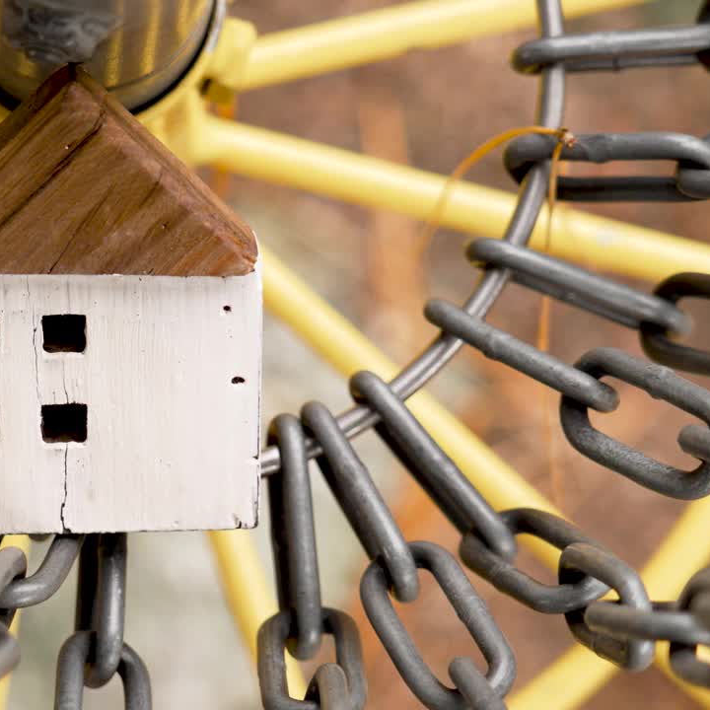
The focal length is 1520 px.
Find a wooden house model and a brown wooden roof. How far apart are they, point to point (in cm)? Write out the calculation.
Wooden house model: pixel (72, 333), depth: about 25.9 cm
Brown wooden roof: pixel (71, 198), depth: about 23.7 cm
Difference across the image: about 2.1 cm
Depth difference = 25.9 - 23.7 = 2.2 cm
Distance = sqrt(difference across the image^2 + depth difference^2) = sqrt(2.1^2 + 2.2^2) = 3.0 cm
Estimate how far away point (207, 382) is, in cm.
25.5
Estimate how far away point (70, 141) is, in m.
0.234
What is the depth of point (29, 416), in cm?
25.6
